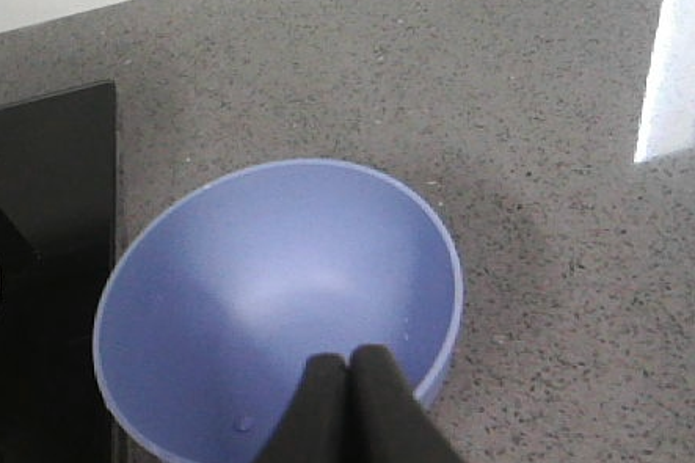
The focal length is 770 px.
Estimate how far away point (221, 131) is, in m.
0.49
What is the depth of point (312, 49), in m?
0.54
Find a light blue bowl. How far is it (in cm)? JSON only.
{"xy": [291, 261], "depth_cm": 38.5}
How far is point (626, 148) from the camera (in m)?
0.43
